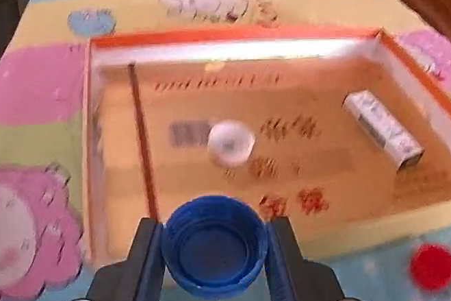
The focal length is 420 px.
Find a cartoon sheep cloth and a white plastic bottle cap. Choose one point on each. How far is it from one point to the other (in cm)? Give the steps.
Cartoon sheep cloth: at (13, 228), depth ≈ 23.0 cm
White plastic bottle cap: at (229, 138), depth ≈ 29.0 cm
Offset in the image plane ≈ 14.3 cm
Depth offset = 29.0 − 23.0 = 6.0 cm
Distance = √(offset in the image plane² + depth offset²) = √(14.3² + 6.0²) = 15.5 cm
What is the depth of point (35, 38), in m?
0.420
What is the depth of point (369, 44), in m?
0.421
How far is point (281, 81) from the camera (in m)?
0.373
